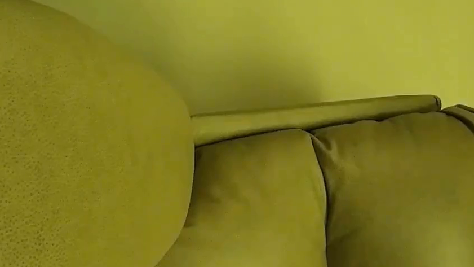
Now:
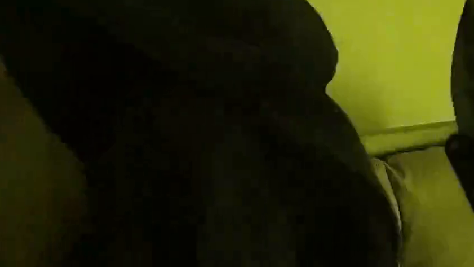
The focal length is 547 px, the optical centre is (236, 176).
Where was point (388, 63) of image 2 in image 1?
[323, 44]
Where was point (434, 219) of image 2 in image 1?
[359, 192]
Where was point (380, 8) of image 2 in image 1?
out of view
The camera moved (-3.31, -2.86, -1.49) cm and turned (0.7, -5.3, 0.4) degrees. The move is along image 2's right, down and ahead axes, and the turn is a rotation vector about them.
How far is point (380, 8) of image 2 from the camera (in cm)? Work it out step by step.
Same point in image 1: out of view, so can't triangulate
Depth ~ 120.1 cm
